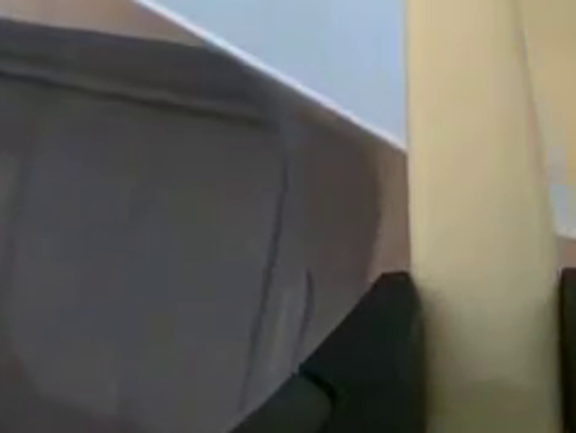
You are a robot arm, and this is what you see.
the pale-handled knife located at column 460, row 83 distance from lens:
10.0 centimeters.
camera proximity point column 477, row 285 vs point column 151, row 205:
Point column 477, row 285.
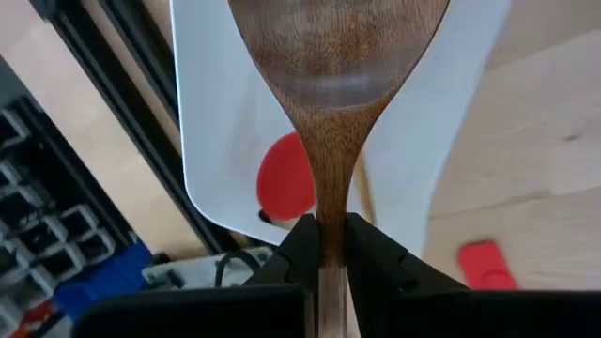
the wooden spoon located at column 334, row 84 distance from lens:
8.0 centimeters.
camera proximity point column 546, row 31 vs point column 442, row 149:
Point column 546, row 31.
